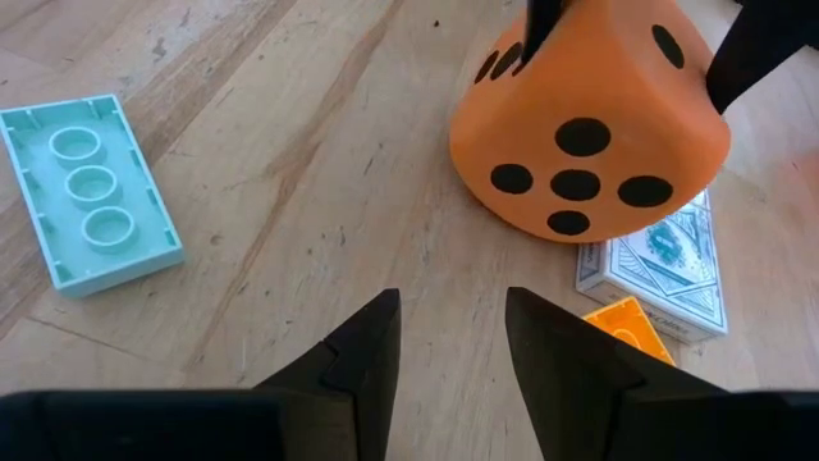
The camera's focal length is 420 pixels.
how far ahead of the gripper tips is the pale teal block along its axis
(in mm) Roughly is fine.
About 20 millimeters.
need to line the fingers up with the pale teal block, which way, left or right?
Left.
